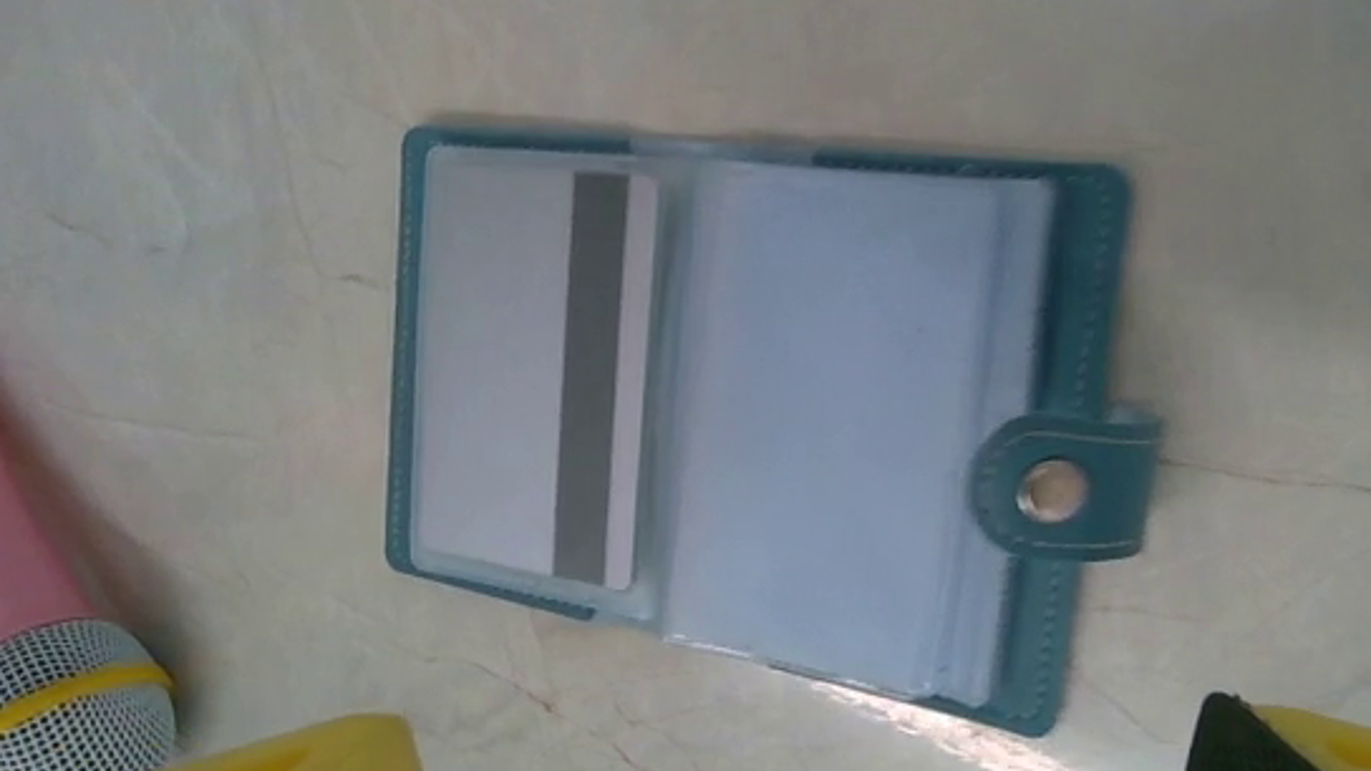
The card holder is approximately 10 cm in width.
The depth of the card holder is 19 cm.
